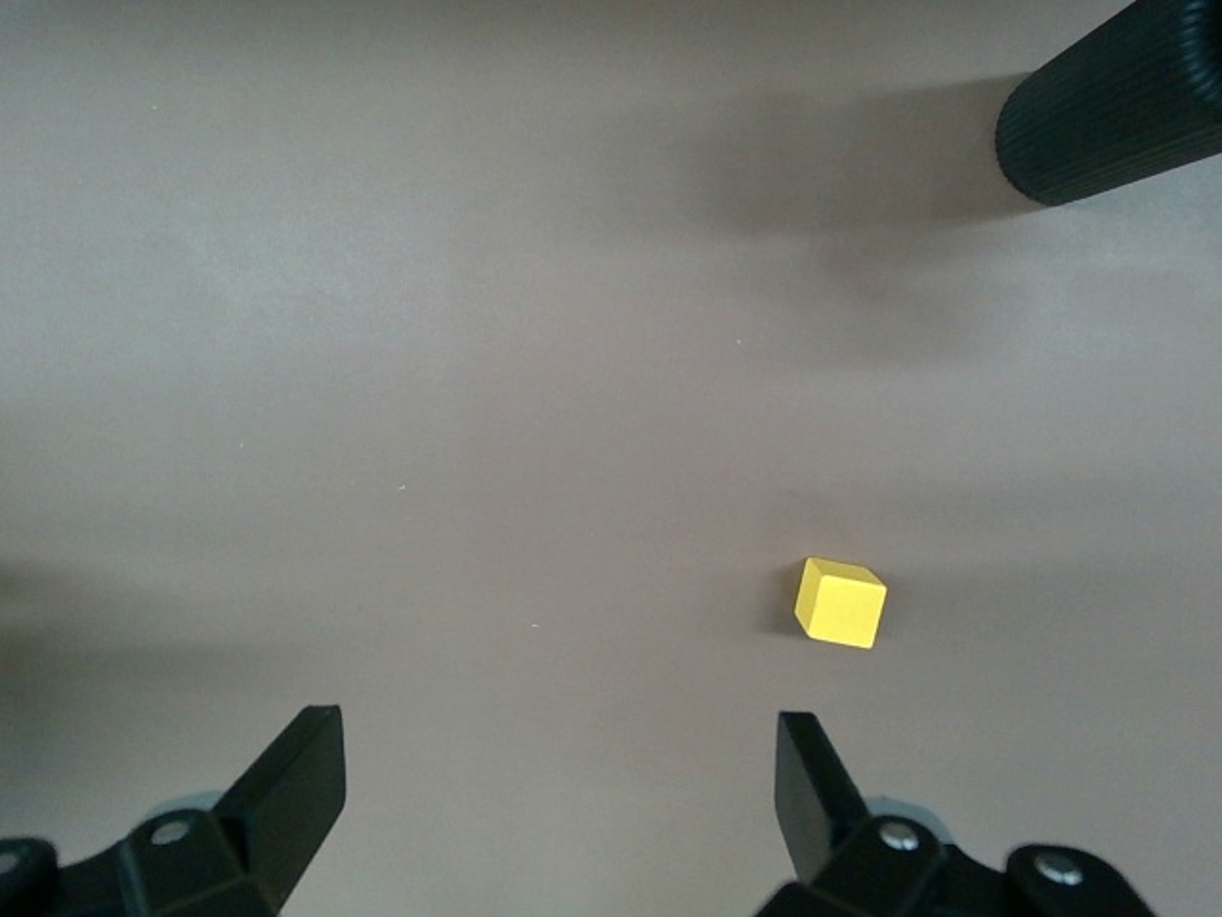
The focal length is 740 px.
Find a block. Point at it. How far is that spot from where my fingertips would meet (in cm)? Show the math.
Where the fingertips would meet: at (567, 730), depth ~ 16.4 cm
Block: at (841, 604), depth ~ 53.5 cm
Ahead = object depth - fingertip depth = 53.5 - 16.4 = 37.1 cm
Right of the fingertips ~ 17.4 cm
Down from the fingertips ~ 4.4 cm
Total distance = sqrt(ahead**2 + right**2 + down**2) = sqrt(37.1**2 + 17.4**2 + 4.4**2) = 41.2 cm
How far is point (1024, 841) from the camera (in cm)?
61.0
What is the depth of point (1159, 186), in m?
0.530
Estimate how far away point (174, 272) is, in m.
0.557
